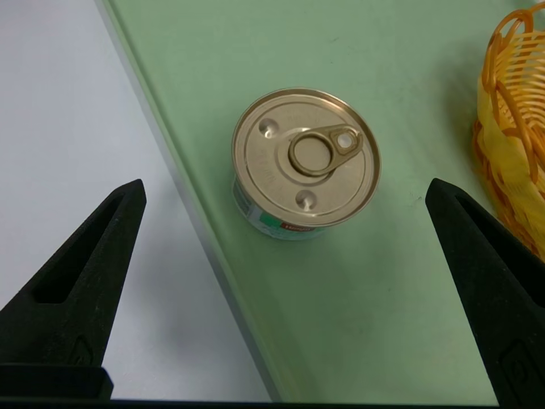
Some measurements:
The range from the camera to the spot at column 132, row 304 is 6.4 inches.
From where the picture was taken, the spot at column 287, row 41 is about 8.9 inches away.
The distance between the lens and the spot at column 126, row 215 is 4.0 inches.
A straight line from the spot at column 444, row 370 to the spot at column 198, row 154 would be 6.3 inches long.
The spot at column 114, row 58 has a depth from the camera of 8.0 inches.
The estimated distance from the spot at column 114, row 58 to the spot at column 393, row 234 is 7.2 inches.
